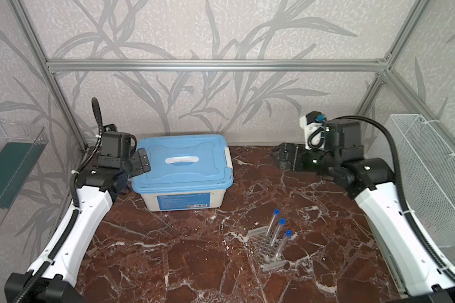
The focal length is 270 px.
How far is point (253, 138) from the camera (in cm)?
124.0
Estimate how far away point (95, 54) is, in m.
0.955
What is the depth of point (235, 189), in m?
1.094
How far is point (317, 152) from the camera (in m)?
0.636
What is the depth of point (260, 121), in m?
1.191
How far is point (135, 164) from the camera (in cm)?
73.8
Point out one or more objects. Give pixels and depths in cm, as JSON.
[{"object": "clear acrylic test tube rack", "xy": [271, 257], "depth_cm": 89.9}]
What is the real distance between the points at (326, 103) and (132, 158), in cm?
83.6
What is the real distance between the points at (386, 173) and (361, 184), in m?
0.053
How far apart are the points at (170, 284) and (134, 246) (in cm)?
18.3
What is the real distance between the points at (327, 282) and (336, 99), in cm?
70.4
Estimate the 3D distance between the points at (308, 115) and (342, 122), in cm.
11.5
